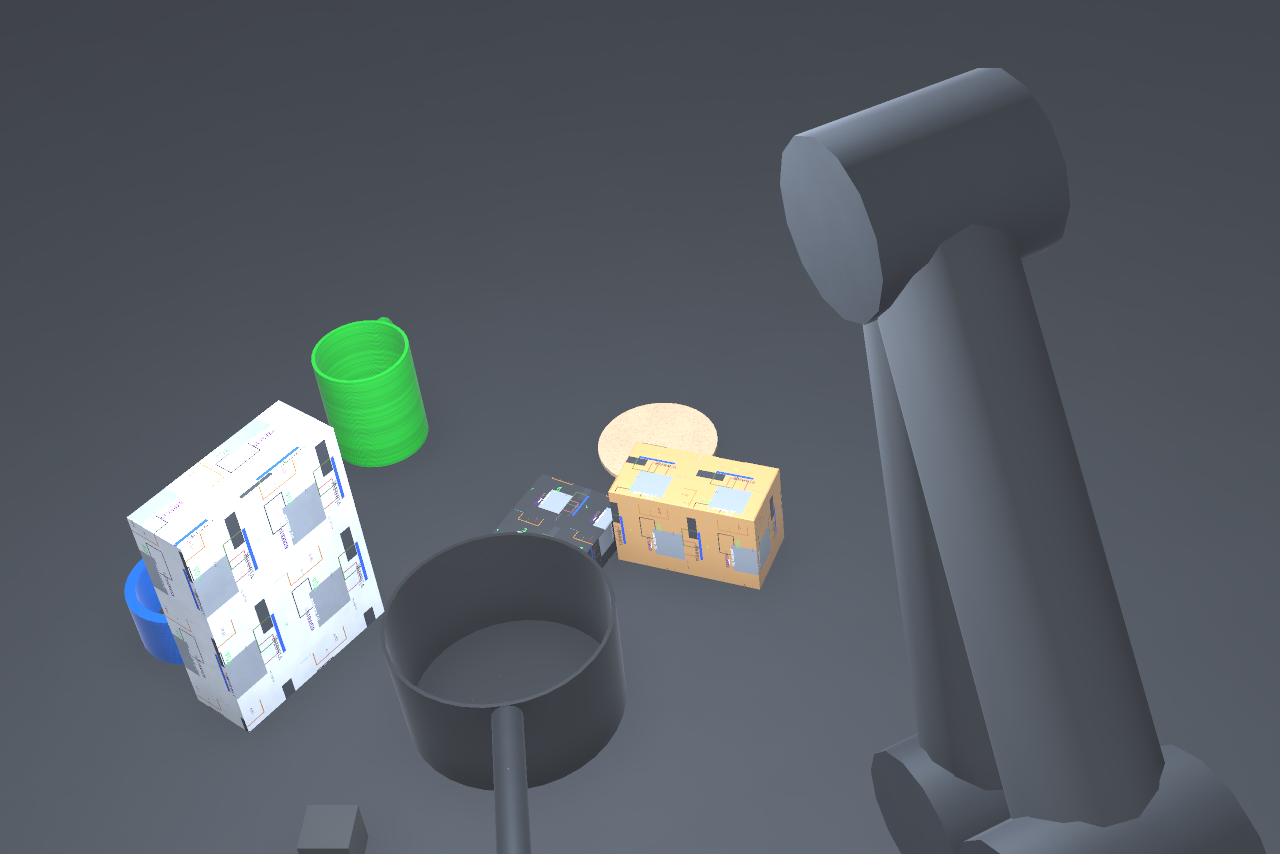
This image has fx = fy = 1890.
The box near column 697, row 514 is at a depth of 1.45 m.
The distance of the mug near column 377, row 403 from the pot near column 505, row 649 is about 0.26 m.
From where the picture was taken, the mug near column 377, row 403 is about 1.59 m away.
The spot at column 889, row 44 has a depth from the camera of 2.07 m.
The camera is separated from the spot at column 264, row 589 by 1.38 m.
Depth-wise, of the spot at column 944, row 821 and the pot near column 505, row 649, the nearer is the spot at column 944, row 821.
